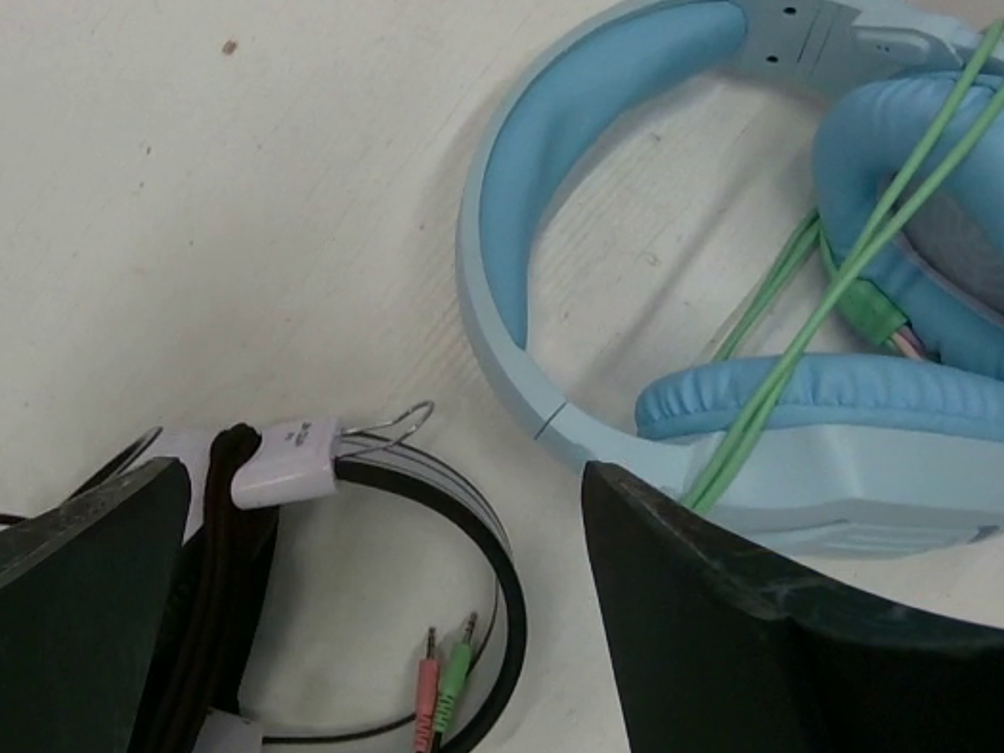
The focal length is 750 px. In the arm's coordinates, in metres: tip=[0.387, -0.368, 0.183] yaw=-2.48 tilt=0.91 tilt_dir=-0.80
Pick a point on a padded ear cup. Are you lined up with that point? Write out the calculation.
Padded ear cup: pixel (874, 390)
Spot straight below the gripper: (455, 442)
Gap right in the image ~ 0.120 m
Gap up in the image ~ 0.018 m
Image right, in the arm's axes = (cos(yaw), sin(yaw)) = (cos(-2.48), sin(-2.48)) = (-0.789, -0.614)
Image up, in the arm's axes = (-sin(yaw), cos(yaw)) = (0.614, -0.789)
Move = gap right * image right + gap up * image up = 0.120 * (-0.789, -0.614) + 0.018 * (0.614, -0.789) = (-0.084, -0.088) m
Goal = tip + move = (0.387, -0.368) + (-0.084, -0.088) = (0.303, -0.456) m
Length of the move = sqrt((-0.084)**2 + (-0.088)**2) = 0.122 m
Lined up (within 0.02 m)? 0.122 >= 0.02, so no
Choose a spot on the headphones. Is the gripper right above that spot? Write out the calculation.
Headphones: pixel (884, 453)
Spot straight below the gripper: (455, 442)
Gap right in the image ~ 0.122 m
Gap up in the image ~ 0.002 m
Image right, in the arm's axes = (cos(yaw), sin(yaw)) = (cos(-2.48), sin(-2.48)) = (-0.789, -0.614)
Image up, in the arm's axes = (-sin(yaw), cos(yaw)) = (0.614, -0.789)
Move = gap right * image right + gap up * image up = 0.122 * (-0.789, -0.614) + 0.002 * (0.614, -0.789) = (-0.095, -0.076) m
Goal = tip + move = (0.387, -0.368) + (-0.095, -0.076) = (0.292, -0.444) m
Length of the move = sqrt((-0.095)**2 + (-0.076)**2) = 0.122 m
Lined up (within 0.02 m)? 0.122 >= 0.02, so no
